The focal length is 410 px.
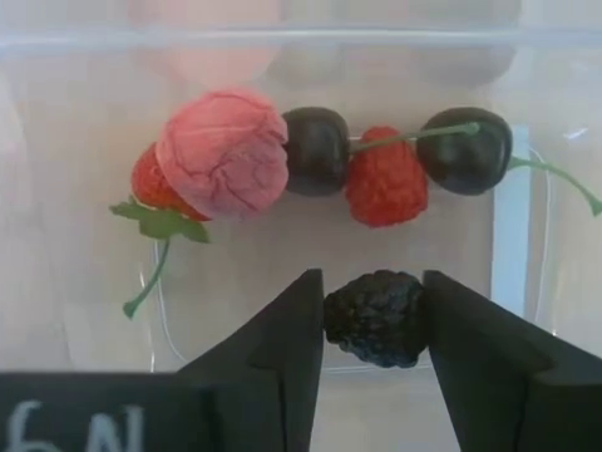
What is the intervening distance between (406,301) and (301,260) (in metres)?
0.04

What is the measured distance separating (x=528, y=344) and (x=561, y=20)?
10.4 cm

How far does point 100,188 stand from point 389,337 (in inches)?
3.62

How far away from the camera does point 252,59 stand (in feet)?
0.38

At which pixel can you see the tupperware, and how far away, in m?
(40,289), 0.128 m

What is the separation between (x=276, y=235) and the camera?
0.413 ft

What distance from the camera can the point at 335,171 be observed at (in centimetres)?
10.5

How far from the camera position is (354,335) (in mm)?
98

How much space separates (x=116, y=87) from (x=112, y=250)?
48mm

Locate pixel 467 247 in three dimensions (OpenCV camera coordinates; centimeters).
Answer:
(5.4, 0.7, 12.8)

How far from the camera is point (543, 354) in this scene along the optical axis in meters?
0.06

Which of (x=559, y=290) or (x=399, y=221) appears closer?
(x=399, y=221)

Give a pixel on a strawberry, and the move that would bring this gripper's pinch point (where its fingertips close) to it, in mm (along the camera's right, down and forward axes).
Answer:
[153, 188], offset (-53, -27, -6)

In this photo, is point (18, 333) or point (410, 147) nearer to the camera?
point (410, 147)

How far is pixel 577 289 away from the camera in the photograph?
132mm

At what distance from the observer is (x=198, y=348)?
0.13m

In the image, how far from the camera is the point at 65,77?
0.12 metres

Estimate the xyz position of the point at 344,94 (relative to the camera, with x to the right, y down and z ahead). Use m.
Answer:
(0.013, -0.038, 0.118)

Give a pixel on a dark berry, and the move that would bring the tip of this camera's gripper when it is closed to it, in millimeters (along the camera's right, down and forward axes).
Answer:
(376, 319), offset (1, 4, -12)

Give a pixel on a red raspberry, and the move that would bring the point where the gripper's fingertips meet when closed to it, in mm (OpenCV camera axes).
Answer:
(386, 177), offset (5, -31, -5)

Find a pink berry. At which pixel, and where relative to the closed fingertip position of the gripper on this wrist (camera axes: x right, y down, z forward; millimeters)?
(225, 151), offset (-33, -33, -26)
